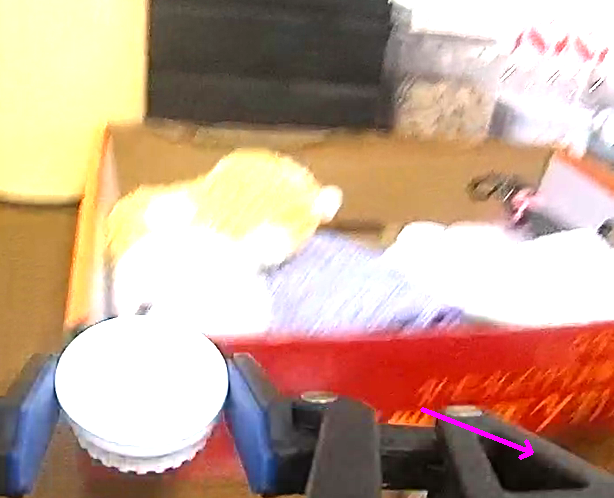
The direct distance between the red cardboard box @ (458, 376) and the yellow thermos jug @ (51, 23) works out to thirty-three centimetres.
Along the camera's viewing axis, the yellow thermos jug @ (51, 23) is thirty-nine centimetres out.
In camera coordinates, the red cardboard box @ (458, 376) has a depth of twenty-three centimetres.
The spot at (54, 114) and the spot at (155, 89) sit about sixteen centimetres from each other.
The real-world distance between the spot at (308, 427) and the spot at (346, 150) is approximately thirty-three centimetres.
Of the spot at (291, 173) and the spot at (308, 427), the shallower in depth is the spot at (308, 427).
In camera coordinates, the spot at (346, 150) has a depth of forty-three centimetres.
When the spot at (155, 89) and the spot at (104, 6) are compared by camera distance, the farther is the spot at (155, 89).
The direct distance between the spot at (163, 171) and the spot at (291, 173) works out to twelve centimetres.
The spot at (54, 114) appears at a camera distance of forty-one centimetres.
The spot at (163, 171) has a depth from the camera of forty-one centimetres.
